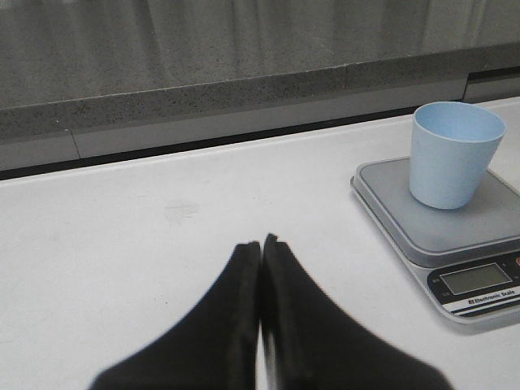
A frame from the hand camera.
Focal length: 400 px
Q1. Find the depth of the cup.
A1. 14.1 inches

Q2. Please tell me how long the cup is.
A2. 4.0 inches

